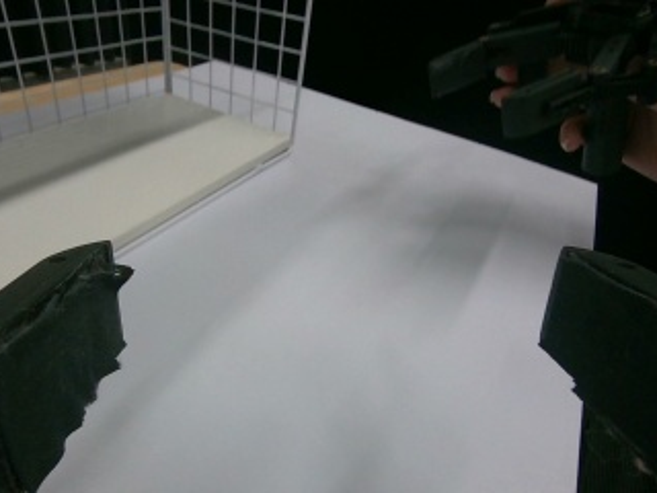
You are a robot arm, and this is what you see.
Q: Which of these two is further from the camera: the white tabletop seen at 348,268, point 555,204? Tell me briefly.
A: Point 555,204, I'd say.
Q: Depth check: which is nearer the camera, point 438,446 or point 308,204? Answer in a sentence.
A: That would be point 438,446.
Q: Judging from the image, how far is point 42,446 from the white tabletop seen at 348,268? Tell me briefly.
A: Estimated: 23.9 centimeters.
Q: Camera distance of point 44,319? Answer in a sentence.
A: The camera is 6.2 centimeters from point 44,319.
